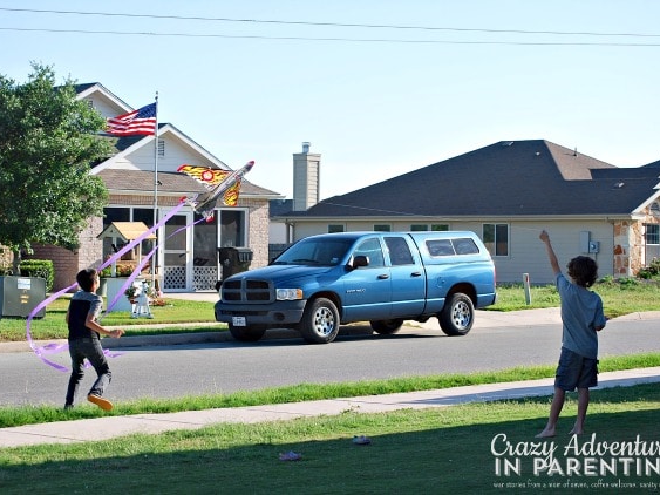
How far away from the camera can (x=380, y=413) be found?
1224 centimetres

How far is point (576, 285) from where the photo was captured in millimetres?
10077

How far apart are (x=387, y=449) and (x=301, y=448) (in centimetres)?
74

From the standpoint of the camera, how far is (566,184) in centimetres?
4553

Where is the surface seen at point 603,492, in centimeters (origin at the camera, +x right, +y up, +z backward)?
(162, -145, -725)

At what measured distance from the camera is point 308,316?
832 inches

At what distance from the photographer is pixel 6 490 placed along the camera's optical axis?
26.6ft

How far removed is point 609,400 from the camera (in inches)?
516

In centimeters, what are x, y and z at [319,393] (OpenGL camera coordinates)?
(-12, -166, -1388)

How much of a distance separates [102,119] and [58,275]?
274 inches

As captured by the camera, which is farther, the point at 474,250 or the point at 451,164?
the point at 451,164

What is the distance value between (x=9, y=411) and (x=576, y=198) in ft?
113

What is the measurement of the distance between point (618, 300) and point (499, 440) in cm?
2467

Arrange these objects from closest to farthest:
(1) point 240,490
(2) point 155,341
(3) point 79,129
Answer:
(1) point 240,490
(2) point 155,341
(3) point 79,129

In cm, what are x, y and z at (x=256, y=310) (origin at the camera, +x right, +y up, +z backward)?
(-128, -109, -2116)

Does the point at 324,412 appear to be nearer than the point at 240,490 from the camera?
No

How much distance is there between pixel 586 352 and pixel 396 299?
12.5m

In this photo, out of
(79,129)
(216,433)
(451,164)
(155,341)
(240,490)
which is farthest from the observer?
(451,164)

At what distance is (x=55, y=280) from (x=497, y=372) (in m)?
20.4

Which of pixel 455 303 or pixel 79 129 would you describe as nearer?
pixel 455 303

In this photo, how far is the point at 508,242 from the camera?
45.4m

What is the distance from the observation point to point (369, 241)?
2257 centimetres

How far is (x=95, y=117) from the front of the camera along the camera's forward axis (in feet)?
93.9
